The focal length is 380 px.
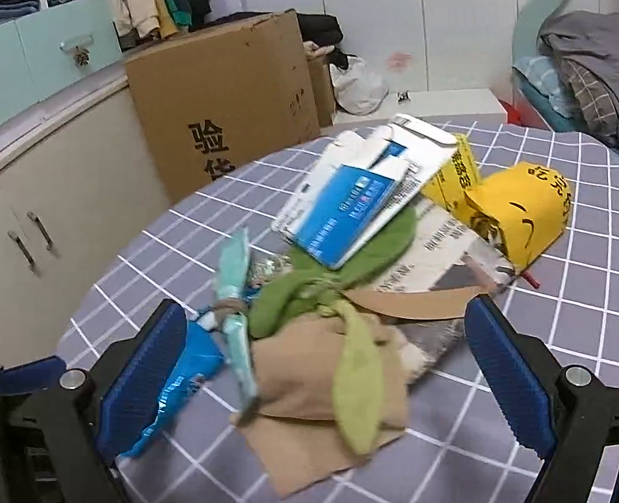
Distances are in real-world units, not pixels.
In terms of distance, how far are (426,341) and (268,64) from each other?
82.2cm

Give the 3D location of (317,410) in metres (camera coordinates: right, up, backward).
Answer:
(0.003, -0.073, -0.160)

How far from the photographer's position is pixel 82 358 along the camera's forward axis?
23.8cm

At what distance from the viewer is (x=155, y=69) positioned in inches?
33.95

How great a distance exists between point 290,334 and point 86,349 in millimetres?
182

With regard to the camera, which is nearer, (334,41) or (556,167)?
(556,167)

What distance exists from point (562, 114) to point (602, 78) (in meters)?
0.251

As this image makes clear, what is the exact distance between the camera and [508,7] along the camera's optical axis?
1.090m

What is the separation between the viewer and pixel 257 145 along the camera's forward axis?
0.973 m

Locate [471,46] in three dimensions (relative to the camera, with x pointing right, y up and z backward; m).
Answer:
(0.652, 0.807, -1.243)

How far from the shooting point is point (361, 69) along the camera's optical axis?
50.09 inches

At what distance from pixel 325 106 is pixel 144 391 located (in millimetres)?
1298

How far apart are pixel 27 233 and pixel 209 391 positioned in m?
0.748

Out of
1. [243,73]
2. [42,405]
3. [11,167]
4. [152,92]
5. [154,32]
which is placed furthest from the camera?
[154,32]

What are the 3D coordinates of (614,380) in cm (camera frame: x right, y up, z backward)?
(16.2, -7.9, -14.6)

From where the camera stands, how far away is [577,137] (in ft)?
1.081

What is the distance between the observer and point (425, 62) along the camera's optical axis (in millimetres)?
1340

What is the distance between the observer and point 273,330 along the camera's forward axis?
190mm

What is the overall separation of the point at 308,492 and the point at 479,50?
1.580 m

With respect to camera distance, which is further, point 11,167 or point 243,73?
point 243,73

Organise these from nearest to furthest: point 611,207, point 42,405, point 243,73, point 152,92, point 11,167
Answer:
1. point 42,405
2. point 611,207
3. point 11,167
4. point 243,73
5. point 152,92

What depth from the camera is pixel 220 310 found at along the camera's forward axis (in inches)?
8.89

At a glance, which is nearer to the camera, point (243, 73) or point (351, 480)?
point (351, 480)
